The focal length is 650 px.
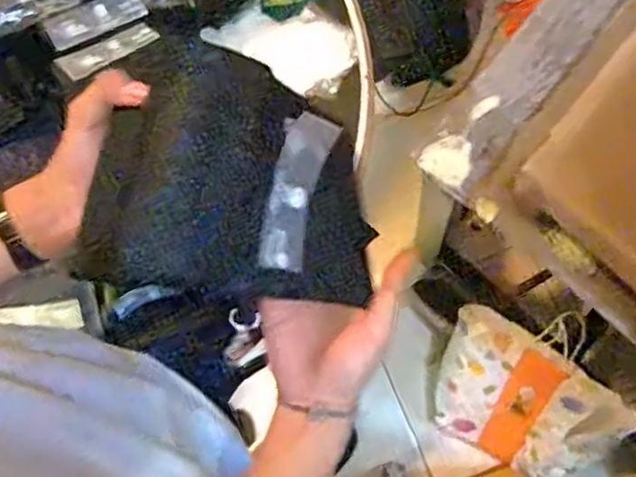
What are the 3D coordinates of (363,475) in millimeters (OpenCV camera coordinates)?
(94, 482, 1369)

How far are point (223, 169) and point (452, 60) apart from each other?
1.162m

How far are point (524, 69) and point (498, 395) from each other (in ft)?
2.326

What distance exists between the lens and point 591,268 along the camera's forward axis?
682mm

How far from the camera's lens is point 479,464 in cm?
129.8

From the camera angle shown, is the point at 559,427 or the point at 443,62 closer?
the point at 559,427

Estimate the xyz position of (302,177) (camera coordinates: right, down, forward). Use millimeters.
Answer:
(-10, -41, 433)

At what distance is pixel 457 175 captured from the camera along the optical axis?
723mm

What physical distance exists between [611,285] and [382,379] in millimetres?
781

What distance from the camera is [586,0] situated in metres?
0.751

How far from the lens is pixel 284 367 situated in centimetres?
46.8

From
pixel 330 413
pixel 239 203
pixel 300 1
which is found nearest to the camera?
pixel 239 203

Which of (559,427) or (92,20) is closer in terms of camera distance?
(92,20)

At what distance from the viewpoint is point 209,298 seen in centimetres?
41.5

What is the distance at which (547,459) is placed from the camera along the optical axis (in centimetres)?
123.7

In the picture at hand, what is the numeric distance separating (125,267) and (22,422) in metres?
0.102

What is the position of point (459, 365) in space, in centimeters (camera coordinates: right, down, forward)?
(26.7, 23.7, 122.7)

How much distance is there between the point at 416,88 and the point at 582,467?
876 mm

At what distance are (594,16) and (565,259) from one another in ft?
0.986

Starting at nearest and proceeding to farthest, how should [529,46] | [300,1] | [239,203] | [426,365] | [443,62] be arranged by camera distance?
[239,203], [529,46], [300,1], [426,365], [443,62]

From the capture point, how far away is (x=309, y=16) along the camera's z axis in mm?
1002

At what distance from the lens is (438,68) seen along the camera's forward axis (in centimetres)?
146.6

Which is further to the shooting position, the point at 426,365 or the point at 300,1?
the point at 426,365
